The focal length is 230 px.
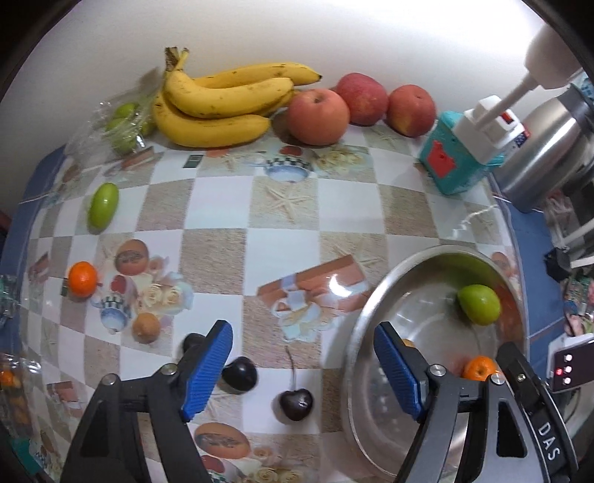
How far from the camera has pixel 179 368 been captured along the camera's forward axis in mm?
71

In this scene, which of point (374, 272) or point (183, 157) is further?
point (183, 157)

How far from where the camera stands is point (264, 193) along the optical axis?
0.220m

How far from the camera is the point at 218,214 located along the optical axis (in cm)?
21.0

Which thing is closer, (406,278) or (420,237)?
(406,278)

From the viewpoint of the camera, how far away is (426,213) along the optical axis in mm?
228

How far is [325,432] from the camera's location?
6.16 inches

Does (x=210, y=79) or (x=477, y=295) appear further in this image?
(x=210, y=79)

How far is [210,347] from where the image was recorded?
87mm

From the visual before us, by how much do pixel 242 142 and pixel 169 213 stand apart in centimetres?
12.2

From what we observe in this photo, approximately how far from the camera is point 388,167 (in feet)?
0.801

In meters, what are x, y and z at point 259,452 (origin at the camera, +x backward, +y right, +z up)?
(-0.147, -0.037, -0.169)

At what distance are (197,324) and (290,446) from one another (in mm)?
137

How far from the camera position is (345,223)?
0.216 metres

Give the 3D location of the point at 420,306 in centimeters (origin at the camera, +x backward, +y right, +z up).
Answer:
(-19.4, 11.4, -4.3)

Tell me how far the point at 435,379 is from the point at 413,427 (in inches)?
6.29

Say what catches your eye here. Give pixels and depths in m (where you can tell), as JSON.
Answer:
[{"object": "brown fruit", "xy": [147, 327], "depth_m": 0.157}, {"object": "green fruit", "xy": [103, 205]}]

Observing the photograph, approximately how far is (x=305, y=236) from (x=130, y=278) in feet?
0.611
